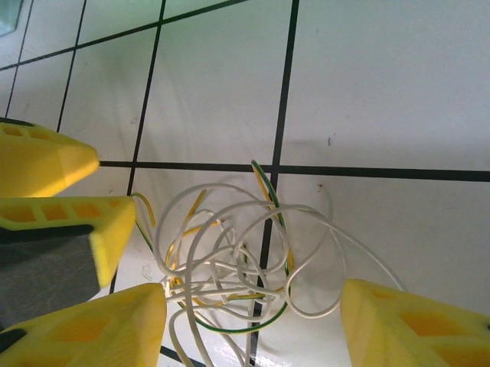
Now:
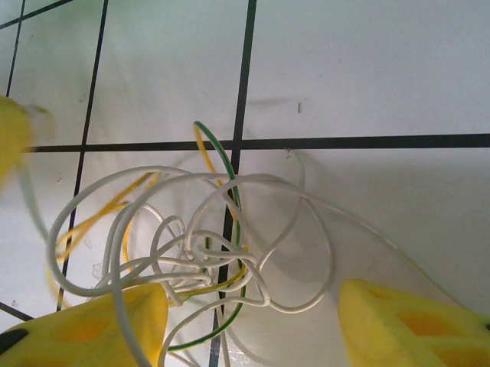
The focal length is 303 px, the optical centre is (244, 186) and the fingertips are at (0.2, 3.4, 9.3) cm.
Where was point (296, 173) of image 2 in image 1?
[326, 207]
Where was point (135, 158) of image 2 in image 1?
[180, 175]
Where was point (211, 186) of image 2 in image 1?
[259, 210]
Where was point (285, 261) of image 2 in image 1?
[311, 276]
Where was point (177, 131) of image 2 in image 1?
[220, 155]
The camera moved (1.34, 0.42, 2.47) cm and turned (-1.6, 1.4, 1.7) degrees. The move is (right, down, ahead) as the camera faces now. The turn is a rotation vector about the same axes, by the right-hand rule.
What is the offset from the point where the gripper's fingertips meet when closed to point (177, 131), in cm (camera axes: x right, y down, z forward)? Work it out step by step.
Match in image 1: (220, 155)
Lens distortion: small
Without the rotation = (220, 155) rotated by (1.6, -1.4, -1.7) degrees = (211, 147)
Parallax in x = 211 - 177 = 34 px
Pixels from centre = 211 - 244 = -33 px
Depth = (focal length * move right - pixels from centre * move ahead) / parallax = (303 * 1.34 - (-33) * 2.47) / 34 = (406.02 - (-81.51)) / 34 = 487.53 / 34 = 14.3 cm
Right of the camera = (x - centre x) * depth / focal length = (177 - 244) * 14.3 / 303 = -3.2 cm
Down from the camera = (y - centre y) * depth / focal length = (131 - 186) * 14.3 / 303 = -2.6 cm
Offset = (right, down, depth) - fingertips = (-3.2, -2.6, 14.3) - (0.2, 3.4, 9.3) = (-3.4, -6.0, 5.0) cm
Between the fingers? no
